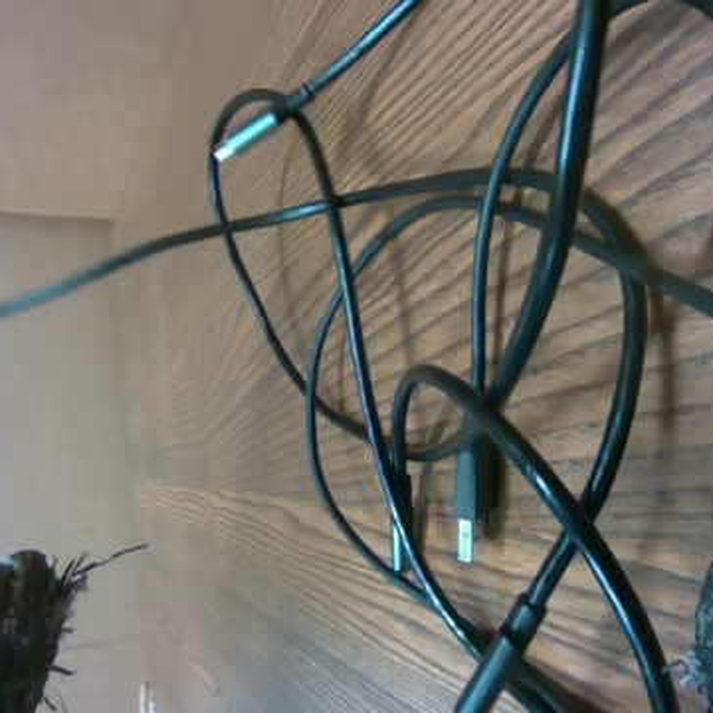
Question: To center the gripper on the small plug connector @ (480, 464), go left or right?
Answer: right

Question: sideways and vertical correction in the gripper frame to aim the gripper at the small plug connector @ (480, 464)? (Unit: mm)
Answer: 26 millimeters to the right and 37 millimeters down

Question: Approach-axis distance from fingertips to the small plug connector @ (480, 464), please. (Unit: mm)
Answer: roughly 87 millimeters

